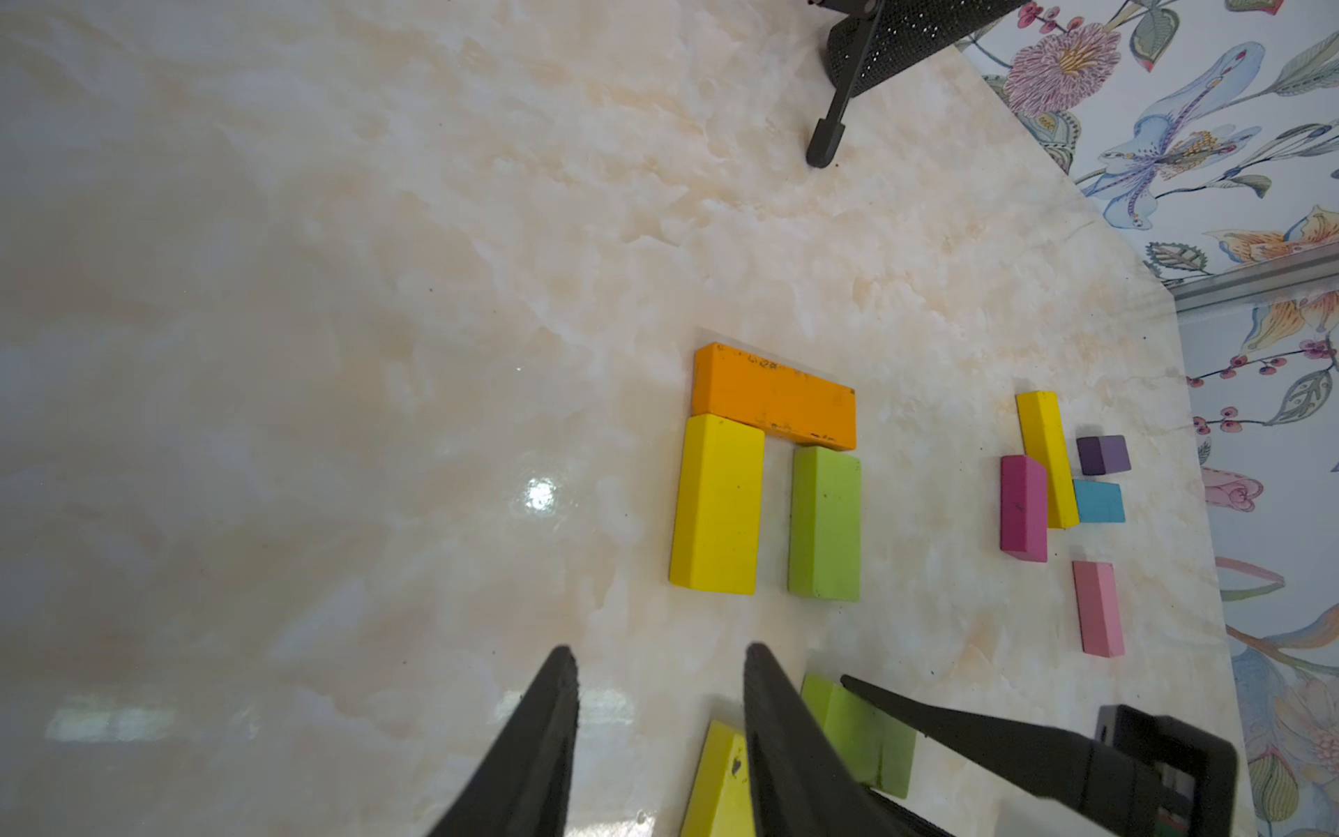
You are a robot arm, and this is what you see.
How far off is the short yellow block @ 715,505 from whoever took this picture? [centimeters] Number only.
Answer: 17.4
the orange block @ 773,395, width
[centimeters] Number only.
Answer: 3.0
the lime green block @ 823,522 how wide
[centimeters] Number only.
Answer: 3.3
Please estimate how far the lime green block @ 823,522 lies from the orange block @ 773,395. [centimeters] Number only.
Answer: 5.6
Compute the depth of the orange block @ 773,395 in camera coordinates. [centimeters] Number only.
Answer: 19.9
